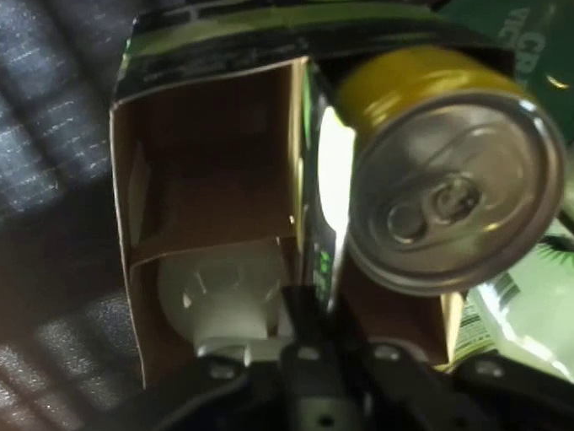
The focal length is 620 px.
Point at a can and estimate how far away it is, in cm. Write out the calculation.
Position in the image: (456, 183)
Endpoints: (353, 176), (562, 160)
Size in the image = sqrt((562 - 353)^2 + (176 - 160)^2) = 210 px
Actual size ≈ 4.2 cm
Depth = focal length * actual size / size in the image = 620 * 4.2 / 210 = 12.4 cm
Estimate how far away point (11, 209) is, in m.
0.32
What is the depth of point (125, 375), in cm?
36.9
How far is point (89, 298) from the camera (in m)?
0.34
